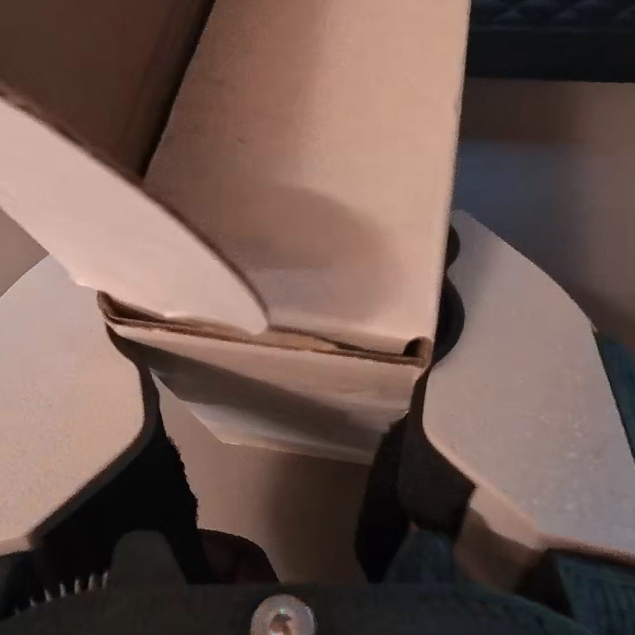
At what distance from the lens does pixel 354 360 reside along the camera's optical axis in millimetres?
81

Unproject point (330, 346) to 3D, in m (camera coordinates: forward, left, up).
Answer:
(0.080, -0.001, -0.003)

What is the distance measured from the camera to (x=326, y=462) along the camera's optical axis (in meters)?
0.174

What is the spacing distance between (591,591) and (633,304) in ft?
0.508

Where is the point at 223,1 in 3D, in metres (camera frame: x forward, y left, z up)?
(0.101, 0.019, 0.064)

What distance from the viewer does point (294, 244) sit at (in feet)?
0.268

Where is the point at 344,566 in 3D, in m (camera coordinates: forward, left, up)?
(0.164, -0.006, -0.068)

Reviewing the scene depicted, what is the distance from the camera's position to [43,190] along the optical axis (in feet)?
0.194

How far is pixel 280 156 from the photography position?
3.45 inches

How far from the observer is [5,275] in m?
0.200

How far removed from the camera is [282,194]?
0.278 ft

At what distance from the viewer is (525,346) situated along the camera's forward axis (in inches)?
3.49

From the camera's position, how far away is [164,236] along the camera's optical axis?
64 millimetres
